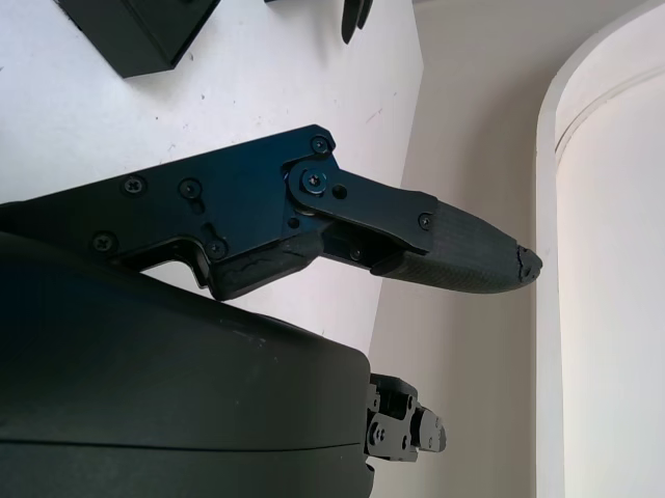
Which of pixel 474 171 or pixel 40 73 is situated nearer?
pixel 40 73

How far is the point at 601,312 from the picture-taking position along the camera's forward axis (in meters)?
0.649

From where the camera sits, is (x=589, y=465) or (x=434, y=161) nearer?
(x=589, y=465)

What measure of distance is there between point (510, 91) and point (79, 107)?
0.874m

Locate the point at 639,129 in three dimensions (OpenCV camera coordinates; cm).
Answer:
(56.5, -22.9, 76.5)

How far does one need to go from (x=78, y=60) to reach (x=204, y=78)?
3.74 inches

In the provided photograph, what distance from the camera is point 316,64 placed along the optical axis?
44.7 cm

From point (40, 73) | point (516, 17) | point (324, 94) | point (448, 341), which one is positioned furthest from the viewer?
point (516, 17)

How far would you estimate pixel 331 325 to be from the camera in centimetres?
54.2

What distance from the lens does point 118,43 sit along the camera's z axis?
0.648 ft

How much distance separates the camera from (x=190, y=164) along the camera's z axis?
7.9cm

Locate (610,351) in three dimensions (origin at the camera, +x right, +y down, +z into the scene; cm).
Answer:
(41.4, 15.6, 62.1)

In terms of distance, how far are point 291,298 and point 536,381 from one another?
0.344 m

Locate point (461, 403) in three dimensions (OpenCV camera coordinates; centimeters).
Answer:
(19.0, 24.2, 64.0)

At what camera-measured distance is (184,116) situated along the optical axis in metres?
0.267

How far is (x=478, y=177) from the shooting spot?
2.638 ft

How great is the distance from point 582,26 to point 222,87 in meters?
0.928

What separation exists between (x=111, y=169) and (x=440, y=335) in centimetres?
59.0

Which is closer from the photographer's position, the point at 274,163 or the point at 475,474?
the point at 274,163

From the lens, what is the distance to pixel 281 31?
1.232 feet

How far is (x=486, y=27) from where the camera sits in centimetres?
97.7

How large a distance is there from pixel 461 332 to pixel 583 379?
0.621 ft

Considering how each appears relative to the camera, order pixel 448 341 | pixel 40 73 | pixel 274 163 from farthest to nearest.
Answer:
pixel 448 341 > pixel 40 73 > pixel 274 163
